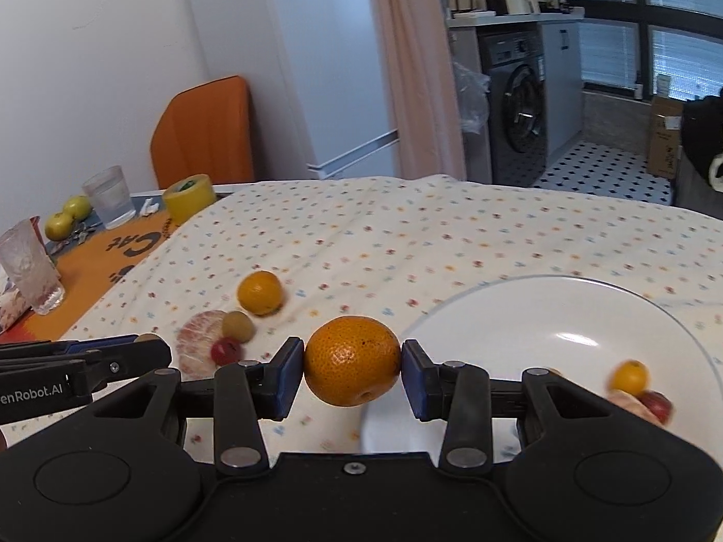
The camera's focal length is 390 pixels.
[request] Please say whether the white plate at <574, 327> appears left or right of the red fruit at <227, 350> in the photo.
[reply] right
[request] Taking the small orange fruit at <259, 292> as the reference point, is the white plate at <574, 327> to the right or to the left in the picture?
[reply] right
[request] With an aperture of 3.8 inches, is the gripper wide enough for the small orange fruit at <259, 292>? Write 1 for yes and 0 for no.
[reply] 1
